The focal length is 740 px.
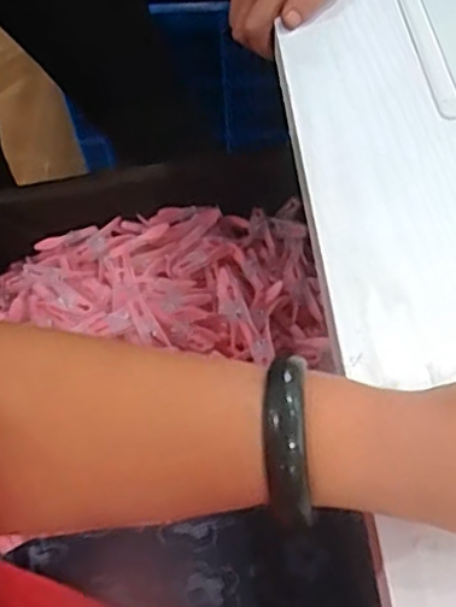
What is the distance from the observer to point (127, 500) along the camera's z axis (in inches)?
12.08

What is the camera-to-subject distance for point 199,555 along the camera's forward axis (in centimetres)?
47.4

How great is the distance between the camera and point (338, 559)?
476mm

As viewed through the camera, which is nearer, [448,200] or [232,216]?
[448,200]

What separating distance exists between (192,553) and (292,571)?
0.209 ft

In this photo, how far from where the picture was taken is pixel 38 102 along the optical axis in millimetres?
1425

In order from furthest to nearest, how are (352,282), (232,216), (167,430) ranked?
(232,216) → (352,282) → (167,430)

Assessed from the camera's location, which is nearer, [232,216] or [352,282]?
[352,282]

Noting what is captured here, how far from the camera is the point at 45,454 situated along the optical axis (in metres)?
0.299

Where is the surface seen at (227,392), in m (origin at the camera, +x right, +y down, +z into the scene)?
(0.000, 0.035, 0.301)

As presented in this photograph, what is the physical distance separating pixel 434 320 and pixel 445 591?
0.439 ft

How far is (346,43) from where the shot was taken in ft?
1.643

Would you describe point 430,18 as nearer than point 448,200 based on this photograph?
No

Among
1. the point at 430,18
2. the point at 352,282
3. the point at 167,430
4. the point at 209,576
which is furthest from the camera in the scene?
the point at 430,18

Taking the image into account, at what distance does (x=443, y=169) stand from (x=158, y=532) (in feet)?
0.961

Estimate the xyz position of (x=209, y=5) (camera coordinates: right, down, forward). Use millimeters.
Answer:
(-26, -422, 1026)

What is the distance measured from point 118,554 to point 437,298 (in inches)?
10.08

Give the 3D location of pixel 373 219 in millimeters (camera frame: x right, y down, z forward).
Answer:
(83, -49, 422)

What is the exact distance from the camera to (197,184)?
89.5 cm

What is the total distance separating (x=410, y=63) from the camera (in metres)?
0.489

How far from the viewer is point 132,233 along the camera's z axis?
901 mm

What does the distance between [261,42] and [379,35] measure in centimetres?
8.6

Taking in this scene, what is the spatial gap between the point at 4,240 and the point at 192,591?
22.75 inches
